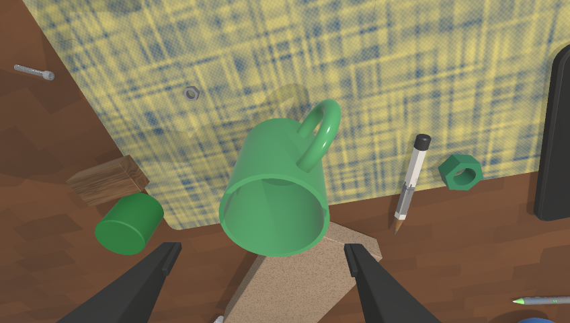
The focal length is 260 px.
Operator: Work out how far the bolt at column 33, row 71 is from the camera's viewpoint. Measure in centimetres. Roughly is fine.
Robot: around 19cm
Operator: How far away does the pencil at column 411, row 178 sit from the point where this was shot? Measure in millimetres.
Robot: around 217mm
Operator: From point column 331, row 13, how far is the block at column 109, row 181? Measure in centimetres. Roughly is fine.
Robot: around 22cm
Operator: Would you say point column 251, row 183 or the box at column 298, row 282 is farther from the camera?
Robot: the box at column 298, row 282
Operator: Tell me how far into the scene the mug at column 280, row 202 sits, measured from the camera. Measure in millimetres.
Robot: around 214mm
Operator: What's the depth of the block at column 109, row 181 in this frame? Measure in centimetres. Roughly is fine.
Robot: around 23cm
